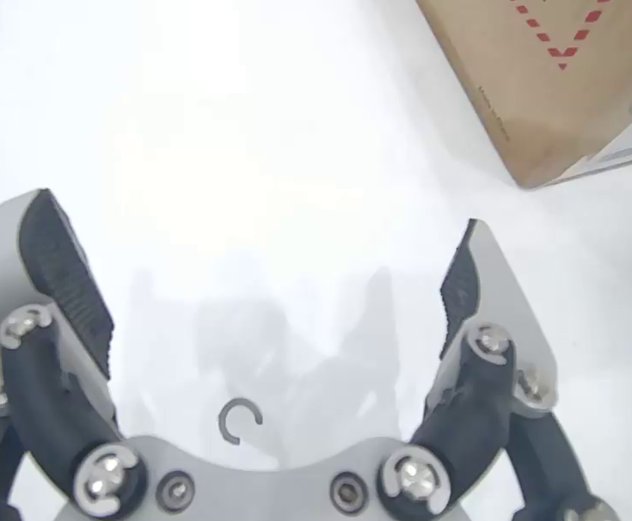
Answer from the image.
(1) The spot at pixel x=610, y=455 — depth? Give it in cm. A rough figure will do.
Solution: It's about 18cm away.
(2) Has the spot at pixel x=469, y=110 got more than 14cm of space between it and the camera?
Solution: yes
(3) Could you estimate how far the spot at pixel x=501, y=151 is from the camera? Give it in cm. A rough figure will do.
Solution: Looks like 22cm.
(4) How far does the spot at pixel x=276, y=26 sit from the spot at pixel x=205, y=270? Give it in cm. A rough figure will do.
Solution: I'd say 17cm.
